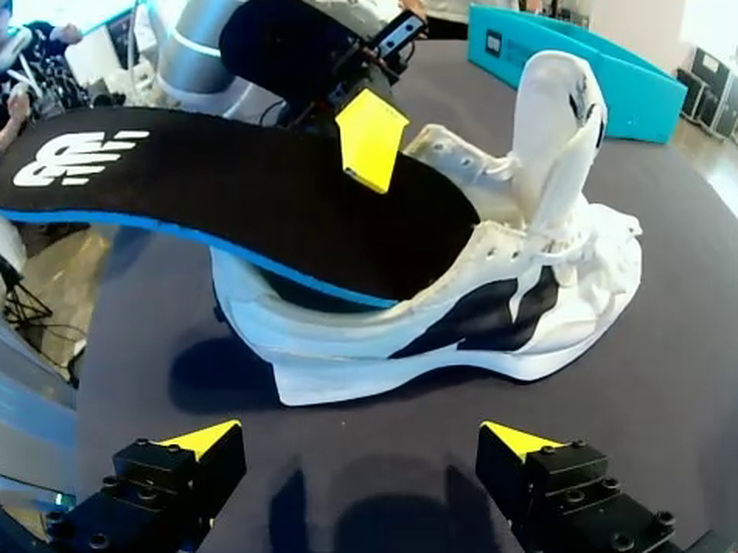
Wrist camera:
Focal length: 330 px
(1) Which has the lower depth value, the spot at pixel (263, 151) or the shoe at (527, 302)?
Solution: the spot at pixel (263, 151)
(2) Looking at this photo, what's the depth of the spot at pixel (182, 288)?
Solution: 25.8 centimetres
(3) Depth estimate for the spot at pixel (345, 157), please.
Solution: 12.1 centimetres
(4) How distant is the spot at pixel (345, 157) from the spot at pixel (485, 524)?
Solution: 20.2 centimetres
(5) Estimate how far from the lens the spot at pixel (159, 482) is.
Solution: 5.9 centimetres
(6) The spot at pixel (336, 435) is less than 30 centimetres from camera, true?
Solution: yes
